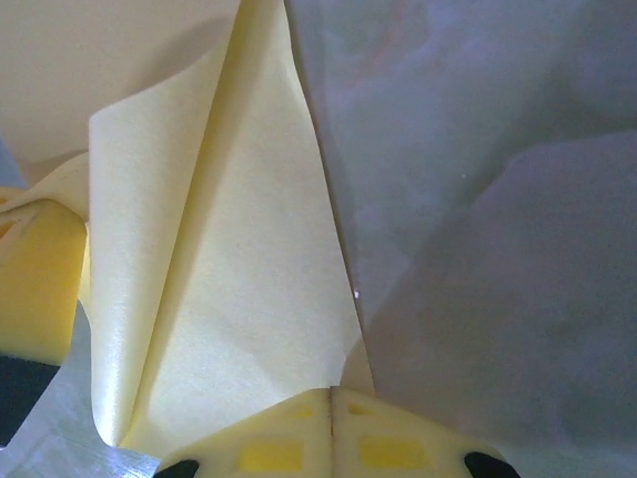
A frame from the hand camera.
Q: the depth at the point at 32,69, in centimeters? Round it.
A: 11 centimeters
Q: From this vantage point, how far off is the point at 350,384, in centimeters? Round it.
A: 9 centimeters
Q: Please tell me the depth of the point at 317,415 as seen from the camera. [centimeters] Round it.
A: 8 centimeters
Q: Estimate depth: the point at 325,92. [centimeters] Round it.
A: 7 centimeters
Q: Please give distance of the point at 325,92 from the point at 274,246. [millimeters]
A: 32 millimeters
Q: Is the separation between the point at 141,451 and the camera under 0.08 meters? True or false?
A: False
